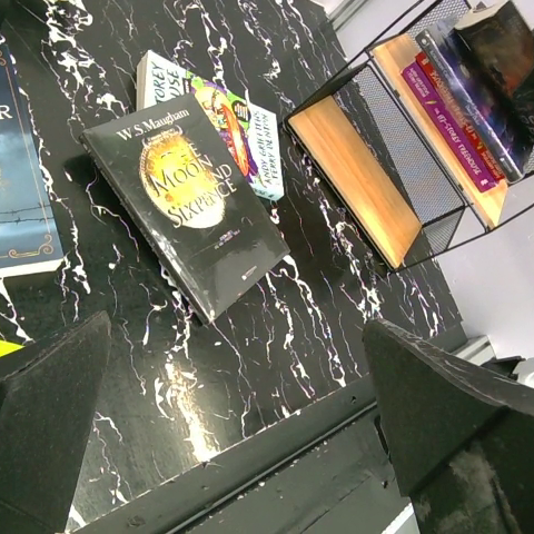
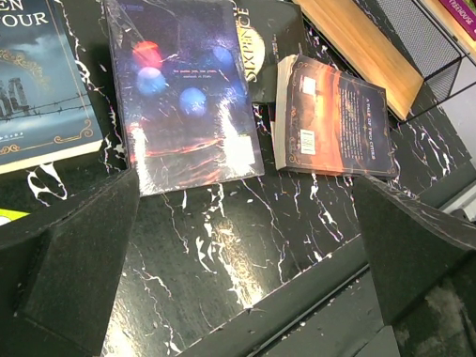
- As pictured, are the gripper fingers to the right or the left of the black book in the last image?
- Left
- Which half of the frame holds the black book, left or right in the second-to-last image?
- Left
